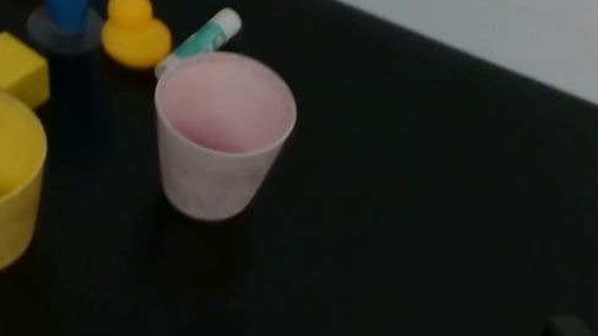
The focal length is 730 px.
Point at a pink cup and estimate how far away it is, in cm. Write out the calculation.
Pixel: (226, 109)
Edge pixels: (222, 53), (233, 215)
Apparent size = √((233 - 222)² + (215 - 53)²) = 162 px
Real size ≈ 10.6 cm
Distance = focal length · real size / apparent size = 730 · 10.6 / 162 = 47.8 cm
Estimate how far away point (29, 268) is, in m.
0.43
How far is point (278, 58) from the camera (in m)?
0.60
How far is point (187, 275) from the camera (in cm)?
45.6
